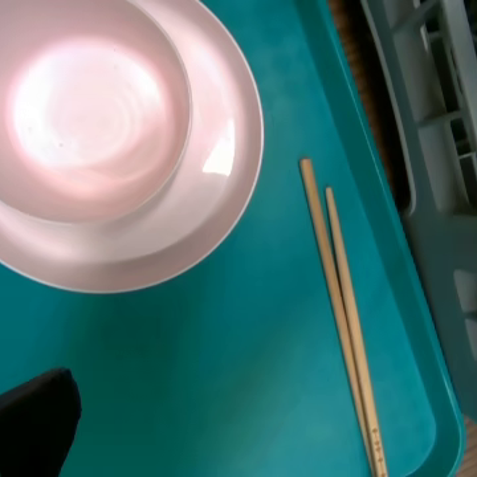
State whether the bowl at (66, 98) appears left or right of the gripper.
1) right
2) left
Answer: 2)
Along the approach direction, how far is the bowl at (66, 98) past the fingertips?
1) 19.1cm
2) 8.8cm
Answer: 1)
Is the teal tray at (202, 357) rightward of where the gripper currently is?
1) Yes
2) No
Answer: 2)
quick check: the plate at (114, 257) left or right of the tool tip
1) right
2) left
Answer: 2)
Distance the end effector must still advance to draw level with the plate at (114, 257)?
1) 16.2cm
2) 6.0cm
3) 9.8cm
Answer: 1)
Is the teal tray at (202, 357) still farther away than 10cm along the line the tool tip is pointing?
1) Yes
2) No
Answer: 1)
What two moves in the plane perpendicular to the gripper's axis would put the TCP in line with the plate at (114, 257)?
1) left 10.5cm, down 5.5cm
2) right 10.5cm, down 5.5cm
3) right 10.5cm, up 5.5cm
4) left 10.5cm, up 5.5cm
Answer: 1)
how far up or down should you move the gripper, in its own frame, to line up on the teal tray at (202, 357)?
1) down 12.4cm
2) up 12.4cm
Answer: 1)
